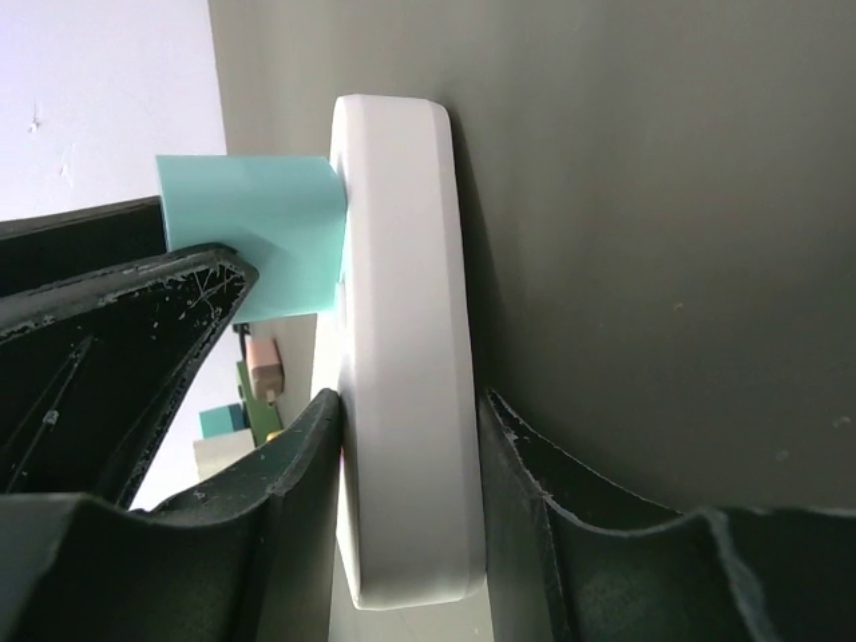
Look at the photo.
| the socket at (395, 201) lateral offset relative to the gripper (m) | 0.005 to the left |
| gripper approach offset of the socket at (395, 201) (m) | 0.031 |
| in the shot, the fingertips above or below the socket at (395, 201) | below |
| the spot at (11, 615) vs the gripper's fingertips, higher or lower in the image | lower |
